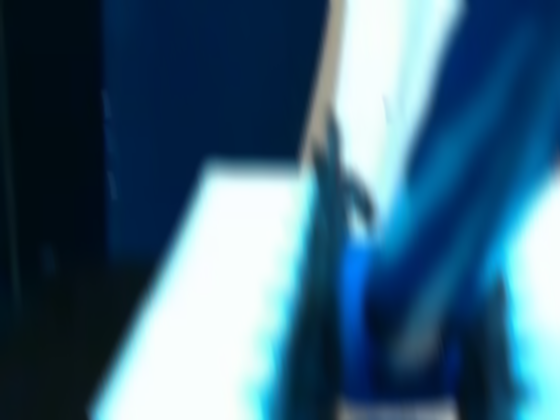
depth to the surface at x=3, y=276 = 48.6 cm
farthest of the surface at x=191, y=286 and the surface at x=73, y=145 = the surface at x=73, y=145
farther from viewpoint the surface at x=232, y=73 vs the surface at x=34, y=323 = the surface at x=232, y=73
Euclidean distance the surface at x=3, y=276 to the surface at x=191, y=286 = 40.9 cm
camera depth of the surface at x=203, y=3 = 39.7 cm
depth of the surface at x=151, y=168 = 44.7 cm
